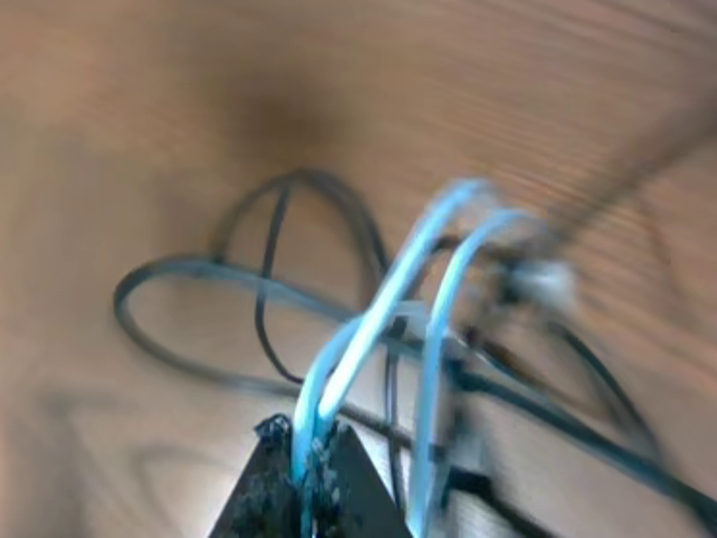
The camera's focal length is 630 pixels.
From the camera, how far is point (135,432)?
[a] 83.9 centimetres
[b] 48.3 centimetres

[b] 48.3 centimetres

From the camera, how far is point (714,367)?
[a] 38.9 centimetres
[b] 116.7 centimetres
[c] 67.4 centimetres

[a] 38.9 centimetres

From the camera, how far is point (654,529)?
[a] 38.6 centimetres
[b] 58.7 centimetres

[a] 38.6 centimetres

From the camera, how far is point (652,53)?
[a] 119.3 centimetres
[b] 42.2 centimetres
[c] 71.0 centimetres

[b] 42.2 centimetres

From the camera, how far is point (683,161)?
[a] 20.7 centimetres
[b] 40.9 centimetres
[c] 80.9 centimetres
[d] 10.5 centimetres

[b] 40.9 centimetres

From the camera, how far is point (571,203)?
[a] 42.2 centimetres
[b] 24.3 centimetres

[a] 42.2 centimetres

